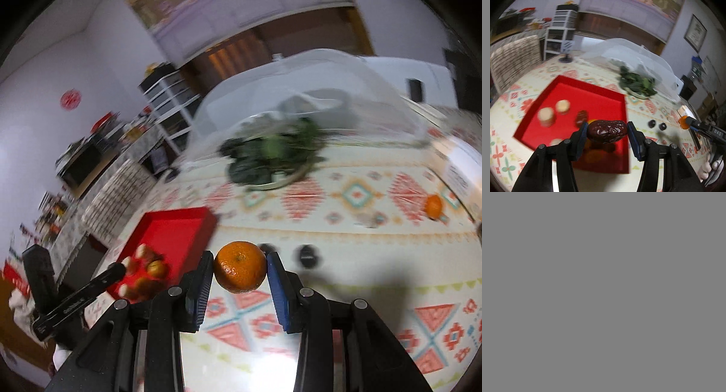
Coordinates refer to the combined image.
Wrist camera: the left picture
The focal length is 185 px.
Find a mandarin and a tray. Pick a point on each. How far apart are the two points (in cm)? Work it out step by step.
Mandarin: pixel (240, 267), depth ≈ 11.2 cm
Tray: pixel (177, 229), depth ≈ 38.6 cm
Offset across the image ≈ 13.3 cm
Depth offset = 38.6 - 11.2 = 27.4 cm
Straight-line distance = sqrt(offset across the image^2 + depth offset^2) = sqrt(13.3^2 + 27.4^2) = 30.5 cm
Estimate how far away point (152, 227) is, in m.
0.442
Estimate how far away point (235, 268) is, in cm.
11.2
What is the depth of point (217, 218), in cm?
34.3
